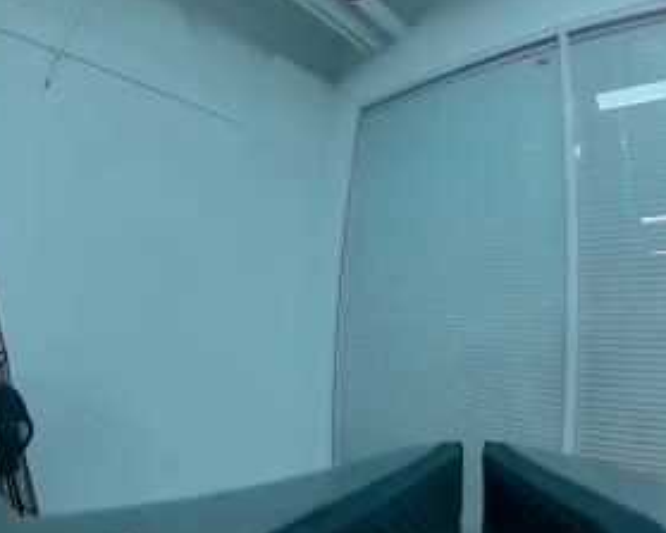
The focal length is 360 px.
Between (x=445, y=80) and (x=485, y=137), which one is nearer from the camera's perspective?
(x=485, y=137)

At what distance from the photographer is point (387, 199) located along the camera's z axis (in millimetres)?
1573

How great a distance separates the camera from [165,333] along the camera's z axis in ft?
4.916

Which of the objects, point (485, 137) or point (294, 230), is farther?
point (294, 230)

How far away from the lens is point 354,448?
1.544m

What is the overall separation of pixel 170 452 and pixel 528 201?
1695 millimetres

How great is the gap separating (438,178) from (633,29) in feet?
3.003

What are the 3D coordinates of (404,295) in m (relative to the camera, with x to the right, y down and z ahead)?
(0.277, 0.115, 1.417)

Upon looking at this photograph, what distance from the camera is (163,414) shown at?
4.804ft

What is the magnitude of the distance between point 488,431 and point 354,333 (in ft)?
2.435

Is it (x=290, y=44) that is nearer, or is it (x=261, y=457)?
(x=261, y=457)

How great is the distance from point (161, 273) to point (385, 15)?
1.546 metres

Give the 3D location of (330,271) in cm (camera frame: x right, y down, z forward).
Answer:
(-1.3, 2.3, 178.6)

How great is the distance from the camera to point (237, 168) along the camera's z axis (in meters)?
1.706

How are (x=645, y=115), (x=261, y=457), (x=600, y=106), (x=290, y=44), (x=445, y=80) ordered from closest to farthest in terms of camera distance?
(x=645, y=115)
(x=600, y=106)
(x=445, y=80)
(x=261, y=457)
(x=290, y=44)

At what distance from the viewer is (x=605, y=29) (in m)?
0.858

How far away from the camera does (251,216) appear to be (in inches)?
68.01

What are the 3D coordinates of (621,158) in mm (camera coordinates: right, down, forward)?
(820, -331, 797)

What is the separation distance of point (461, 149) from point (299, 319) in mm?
1084

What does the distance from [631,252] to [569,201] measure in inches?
9.91

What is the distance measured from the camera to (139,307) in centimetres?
145.2

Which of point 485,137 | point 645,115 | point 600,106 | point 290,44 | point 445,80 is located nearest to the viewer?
point 645,115

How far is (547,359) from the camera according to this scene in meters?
0.920
